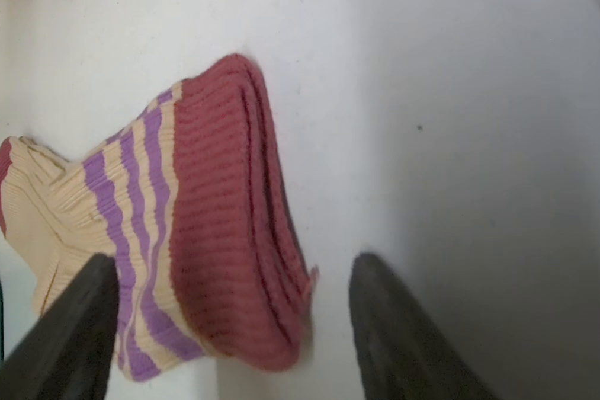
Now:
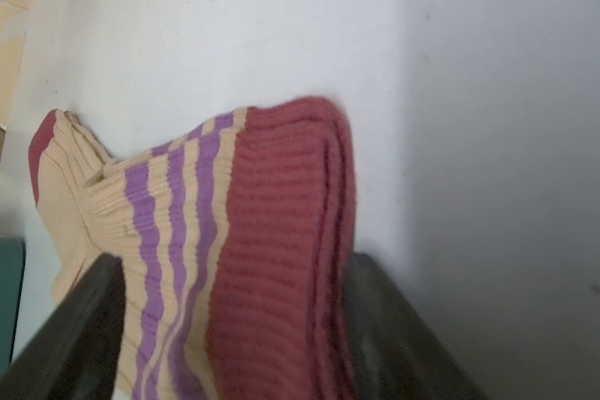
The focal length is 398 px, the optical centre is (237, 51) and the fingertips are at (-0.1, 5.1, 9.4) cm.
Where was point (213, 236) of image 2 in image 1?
[167, 196]
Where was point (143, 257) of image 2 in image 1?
[110, 237]
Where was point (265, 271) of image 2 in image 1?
[211, 205]
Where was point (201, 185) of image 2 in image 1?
[151, 157]
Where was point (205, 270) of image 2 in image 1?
[164, 225]
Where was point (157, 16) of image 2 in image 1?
[93, 24]
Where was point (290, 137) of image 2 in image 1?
[214, 93]
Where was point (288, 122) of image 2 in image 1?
[212, 81]
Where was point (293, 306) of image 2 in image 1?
[236, 223]
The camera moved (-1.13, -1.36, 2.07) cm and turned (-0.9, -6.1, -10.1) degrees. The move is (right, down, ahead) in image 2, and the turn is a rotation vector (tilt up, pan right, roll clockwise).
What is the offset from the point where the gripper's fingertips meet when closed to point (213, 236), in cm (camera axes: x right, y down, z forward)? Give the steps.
Match in image 1: (167, 196)
Lens distortion: small
With the camera's turn undone = (167, 196) rotated by (0.9, 6.1, 10.1) degrees = (187, 176)
Shift in y = 176 - 236 = -60 px
Pixels from centre = 176 - 51 = 125 px
Depth = (focal length * move down - pixels from centre * move ahead) / shift = (398 * (-1.36) - 125 * 2.07) / (-60) = (-541.28 - 258.75) / (-60) = -800.03 / (-60) = 13.3 cm
Right of the camera: about -0.8 cm
Down from the camera: about 5.8 cm
Offset = (right, down, depth) - fingertips = (-0.8, 5.8, 13.3) - (-0.1, 5.1, 9.4) = (-0.7, 0.7, 3.9) cm
Between the fingers? no
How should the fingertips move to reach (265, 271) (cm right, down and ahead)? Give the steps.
Match in image 1: (211, 205)
Lens distortion: small
With the camera's turn undone = (211, 205) rotated by (0.9, 6.1, 10.1) degrees = (227, 194)
Shift in y = 194 - 271 = -77 px
Pixels from centre = 194 - 51 = 143 px
Depth = (focal length * move down - pixels from centre * move ahead) / shift = (398 * (-1.36) - 143 * 2.07) / (-77) = (-541.28 - 296.01) / (-77) = -837.29 / (-77) = 10.9 cm
Right of the camera: about 0.8 cm
Down from the camera: about 5.6 cm
Offset = (right, down, depth) - fingertips = (0.8, 5.6, 10.9) - (-0.1, 5.1, 9.4) = (0.9, 0.5, 1.5) cm
Between the fingers? maybe
